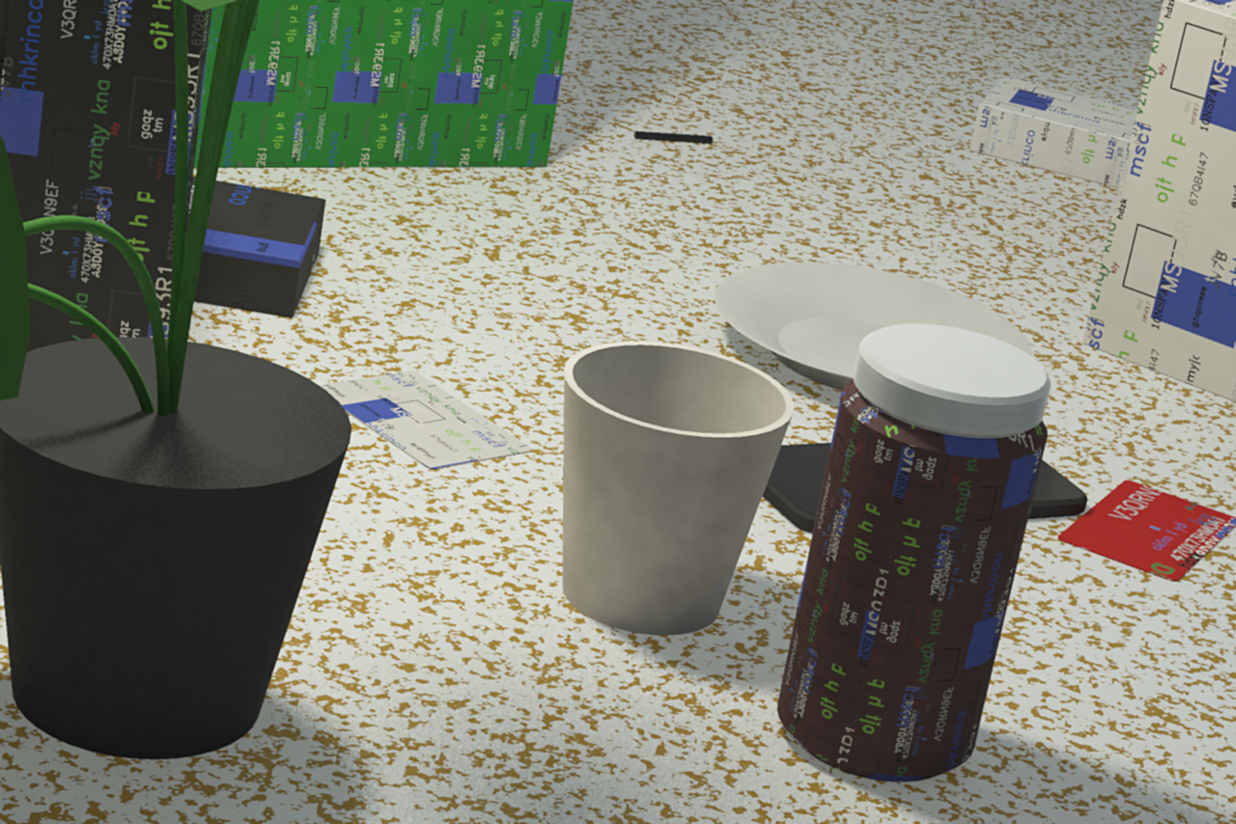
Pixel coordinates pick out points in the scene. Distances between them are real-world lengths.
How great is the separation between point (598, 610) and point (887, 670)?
0.141m

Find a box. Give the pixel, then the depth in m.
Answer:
[1054,131], 1.771 m

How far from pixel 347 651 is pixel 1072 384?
0.487 metres

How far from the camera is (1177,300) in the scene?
149.0 centimetres

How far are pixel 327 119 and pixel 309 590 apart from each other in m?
0.474

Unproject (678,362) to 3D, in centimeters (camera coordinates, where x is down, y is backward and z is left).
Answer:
(-1.9, -119.3, -2.3)

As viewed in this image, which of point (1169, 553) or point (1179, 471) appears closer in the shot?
point (1169, 553)

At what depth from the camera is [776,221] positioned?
162.1cm

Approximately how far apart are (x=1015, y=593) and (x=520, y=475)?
0.206 metres

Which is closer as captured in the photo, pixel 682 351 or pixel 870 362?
pixel 870 362

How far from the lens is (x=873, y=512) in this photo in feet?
3.437

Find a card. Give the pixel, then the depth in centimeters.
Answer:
[424,420], 130.8 centimeters

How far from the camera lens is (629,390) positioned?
1.192 meters

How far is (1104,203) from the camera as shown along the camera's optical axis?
174.1 centimetres

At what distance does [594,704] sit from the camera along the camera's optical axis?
1.104 meters

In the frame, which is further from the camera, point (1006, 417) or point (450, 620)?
point (450, 620)

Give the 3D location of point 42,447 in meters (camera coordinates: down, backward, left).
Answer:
(0.011, -0.973, 0.179)

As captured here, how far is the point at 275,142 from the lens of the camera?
1.565 meters

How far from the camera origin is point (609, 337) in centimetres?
143.2
